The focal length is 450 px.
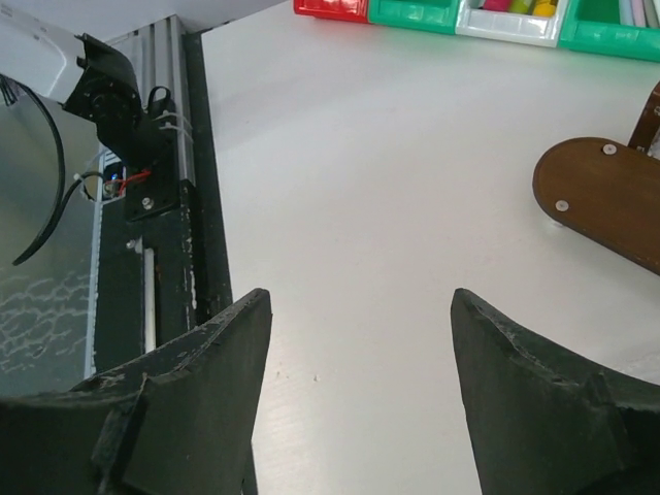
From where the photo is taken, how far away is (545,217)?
16.26 inches

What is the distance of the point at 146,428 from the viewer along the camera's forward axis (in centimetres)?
6.5

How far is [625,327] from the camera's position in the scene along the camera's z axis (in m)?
0.347

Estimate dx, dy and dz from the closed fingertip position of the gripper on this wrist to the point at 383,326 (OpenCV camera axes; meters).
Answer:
(0.039, 0.056, 0.262)

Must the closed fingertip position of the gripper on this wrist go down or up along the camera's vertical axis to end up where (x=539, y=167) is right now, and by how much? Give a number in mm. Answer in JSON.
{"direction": "up", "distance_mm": 93}

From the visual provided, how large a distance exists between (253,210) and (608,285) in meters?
0.373

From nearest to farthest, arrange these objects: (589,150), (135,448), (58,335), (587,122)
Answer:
(135,448), (589,150), (587,122), (58,335)

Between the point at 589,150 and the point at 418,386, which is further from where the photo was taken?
the point at 589,150

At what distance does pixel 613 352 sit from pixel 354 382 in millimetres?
218

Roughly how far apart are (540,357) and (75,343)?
1.724ft

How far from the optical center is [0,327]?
1.783 feet

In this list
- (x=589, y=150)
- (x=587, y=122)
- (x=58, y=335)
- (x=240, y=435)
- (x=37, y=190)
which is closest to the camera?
(x=240, y=435)

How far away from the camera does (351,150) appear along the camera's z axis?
52.2 centimetres

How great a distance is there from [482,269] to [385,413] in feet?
0.515

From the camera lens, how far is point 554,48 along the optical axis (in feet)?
1.651

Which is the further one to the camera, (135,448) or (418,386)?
(418,386)

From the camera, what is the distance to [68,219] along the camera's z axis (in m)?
0.600

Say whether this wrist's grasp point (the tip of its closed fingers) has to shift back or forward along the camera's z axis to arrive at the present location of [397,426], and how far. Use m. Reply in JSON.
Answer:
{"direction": "forward", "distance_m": 0.218}

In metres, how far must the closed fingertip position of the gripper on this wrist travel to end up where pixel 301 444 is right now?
0.283

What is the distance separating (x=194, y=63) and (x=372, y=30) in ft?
0.920

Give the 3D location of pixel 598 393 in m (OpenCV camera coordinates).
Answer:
(0.040, 0.022, 0.063)

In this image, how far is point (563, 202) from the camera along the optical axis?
0.385m

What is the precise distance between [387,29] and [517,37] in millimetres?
183

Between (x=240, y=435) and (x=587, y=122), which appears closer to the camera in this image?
(x=240, y=435)

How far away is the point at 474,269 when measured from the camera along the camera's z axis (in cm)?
41.0

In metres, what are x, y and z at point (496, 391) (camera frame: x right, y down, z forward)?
(0.038, 0.032, 0.097)

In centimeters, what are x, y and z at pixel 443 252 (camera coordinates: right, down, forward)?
(11.2, 0.5, 42.8)
